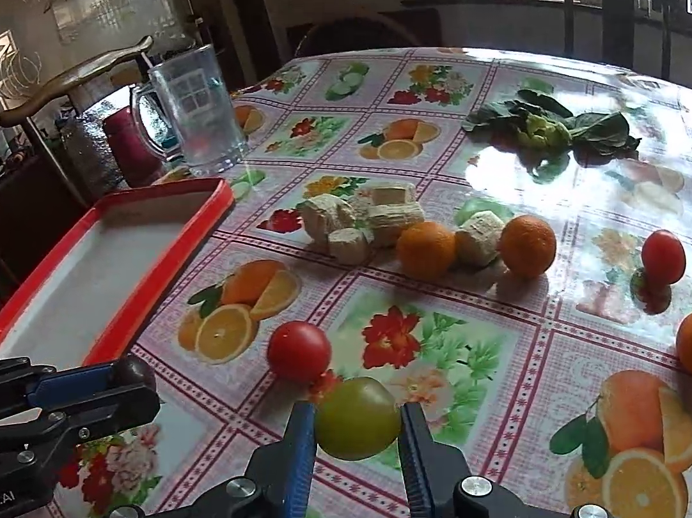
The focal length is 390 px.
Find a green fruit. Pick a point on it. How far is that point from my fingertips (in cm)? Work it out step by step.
Where the fingertips would meet: pixel (357, 419), depth: about 12.9 cm
Green fruit: pixel (356, 418), depth: about 11.0 cm
Ahead = object depth - fingertip depth = 11.0 - 12.9 = -1.9 cm
Right of the fingertips: about -0.1 cm
Down from the fingertips: about -0.6 cm
Distance = sqrt(ahead^2 + right^2 + down^2) = sqrt((-1.9)^2 + (-0.1)^2 + (-0.6)^2) = 2.0 cm
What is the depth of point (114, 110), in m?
0.67
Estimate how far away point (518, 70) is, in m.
0.39
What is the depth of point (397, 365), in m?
0.20
